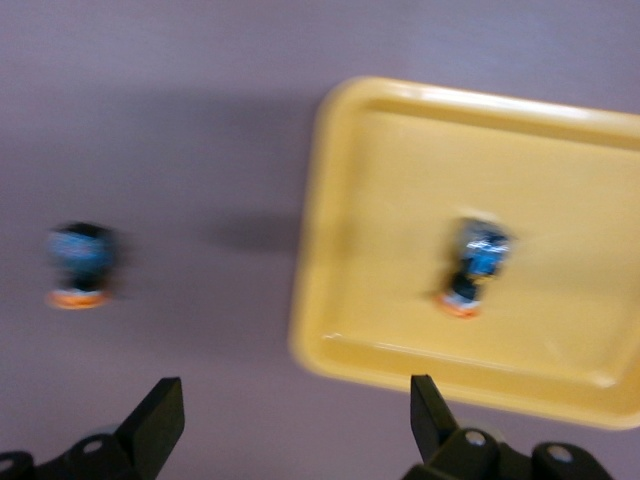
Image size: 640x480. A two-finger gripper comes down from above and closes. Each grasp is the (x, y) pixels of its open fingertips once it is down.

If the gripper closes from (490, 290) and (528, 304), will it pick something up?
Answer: No

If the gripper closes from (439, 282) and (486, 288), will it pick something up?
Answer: Yes

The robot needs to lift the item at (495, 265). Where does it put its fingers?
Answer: [[437, 265], [501, 273]]

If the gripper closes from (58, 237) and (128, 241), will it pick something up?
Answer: Yes

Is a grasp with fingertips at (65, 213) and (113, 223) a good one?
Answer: No

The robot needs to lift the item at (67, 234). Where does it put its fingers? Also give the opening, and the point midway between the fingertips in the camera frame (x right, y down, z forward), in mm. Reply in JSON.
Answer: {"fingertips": [[56, 240], [130, 258]], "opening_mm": 77, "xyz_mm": [-223, 8, 374]}

